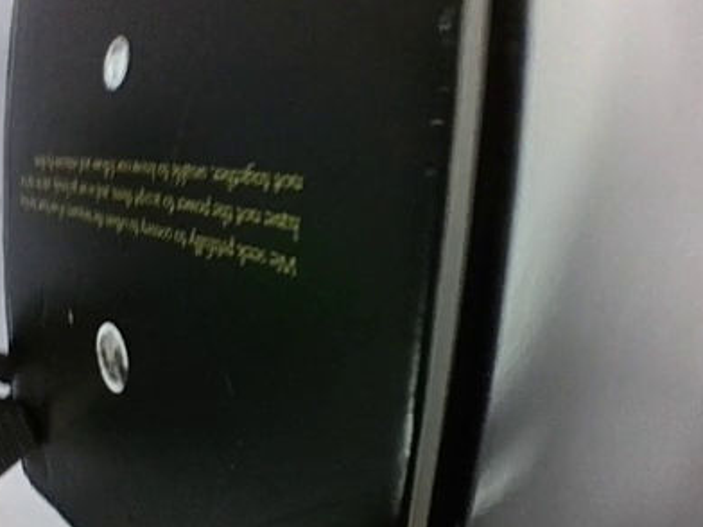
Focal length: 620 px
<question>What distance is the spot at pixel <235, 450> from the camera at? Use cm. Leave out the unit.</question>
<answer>9.8</answer>
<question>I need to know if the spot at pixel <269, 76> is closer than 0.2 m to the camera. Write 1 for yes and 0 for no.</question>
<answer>1</answer>
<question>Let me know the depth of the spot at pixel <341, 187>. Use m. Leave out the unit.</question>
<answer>0.079</answer>
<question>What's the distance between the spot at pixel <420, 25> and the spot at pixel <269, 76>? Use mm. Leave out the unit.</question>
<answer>26</answer>
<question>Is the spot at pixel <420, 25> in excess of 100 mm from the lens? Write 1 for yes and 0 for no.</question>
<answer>0</answer>
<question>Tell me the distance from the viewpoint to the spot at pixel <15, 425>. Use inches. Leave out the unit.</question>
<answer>6.1</answer>
